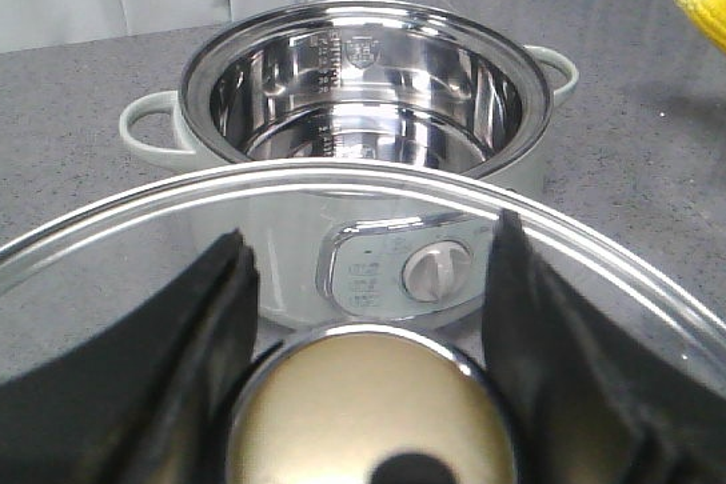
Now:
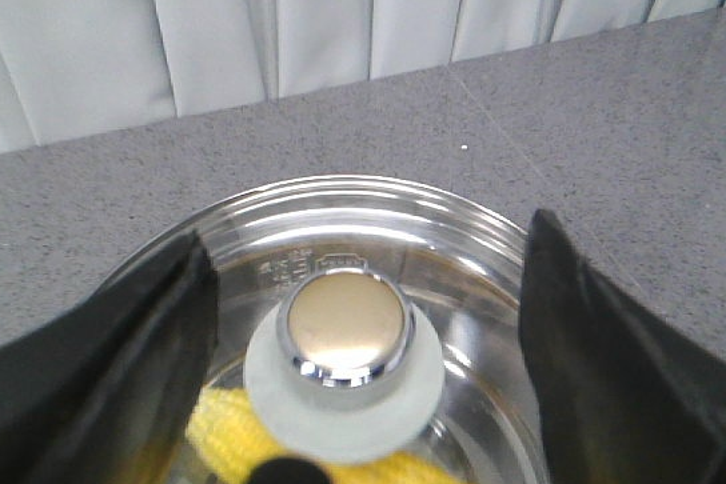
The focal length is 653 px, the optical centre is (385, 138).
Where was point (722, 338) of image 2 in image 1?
[633, 139]
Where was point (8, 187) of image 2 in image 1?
[113, 57]
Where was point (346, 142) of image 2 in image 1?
hidden
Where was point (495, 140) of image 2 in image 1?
hidden
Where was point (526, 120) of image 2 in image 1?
[498, 27]
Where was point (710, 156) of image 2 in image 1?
[638, 48]
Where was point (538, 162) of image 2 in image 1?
hidden
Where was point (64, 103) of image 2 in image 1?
[152, 2]
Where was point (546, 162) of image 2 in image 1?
hidden
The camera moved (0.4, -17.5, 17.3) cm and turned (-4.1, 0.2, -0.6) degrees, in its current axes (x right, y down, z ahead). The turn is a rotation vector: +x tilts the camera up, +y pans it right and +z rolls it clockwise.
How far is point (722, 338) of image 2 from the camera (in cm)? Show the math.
Match in image 1: (633, 139)
Lens distortion: small
Without the rotation = (633, 139) rotated by (4.1, -0.2, 0.6) degrees = (631, 95)
Shift in y = 95 - 338 = -243 px
Pixels from centre = 95 - 138 = -43 px
Depth = (focal length × move down - pixels from centre × move ahead) / shift = (653 × (-17.5) - (-43) × 17.3) / (-243) = (-11427.5 - (-743.9)) / (-243) = -10683.6 / (-243) = 44.0 cm
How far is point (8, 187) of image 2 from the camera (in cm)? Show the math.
Match in image 1: (113, 57)
Lens distortion: small
Without the rotation = (113, 57) rotated by (4.1, -0.2, 0.6) degrees = (108, 6)
Shift in y = 6 - 187 = -181 px
Pixels from centre = 6 - 138 = -132 px
Depth = (focal length × move down - pixels from centre × move ahead) / shift = (653 × (-17.5) - (-132) × 17.3) / (-181) = (-11427.5 - (-2283.6)) / (-181) = -9143.9 / (-181) = 50.5 cm
